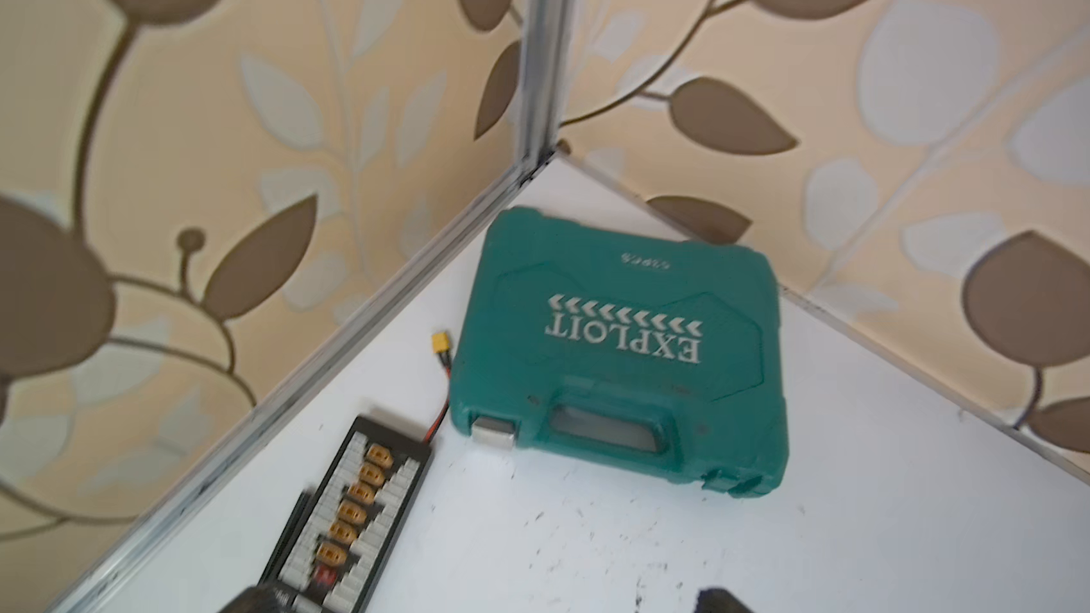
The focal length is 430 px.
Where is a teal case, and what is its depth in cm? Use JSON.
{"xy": [619, 343], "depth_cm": 32.3}
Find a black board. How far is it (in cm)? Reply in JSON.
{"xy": [351, 516], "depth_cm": 30.9}
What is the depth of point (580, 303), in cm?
33.7
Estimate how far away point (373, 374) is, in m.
0.377
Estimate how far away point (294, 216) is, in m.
0.307
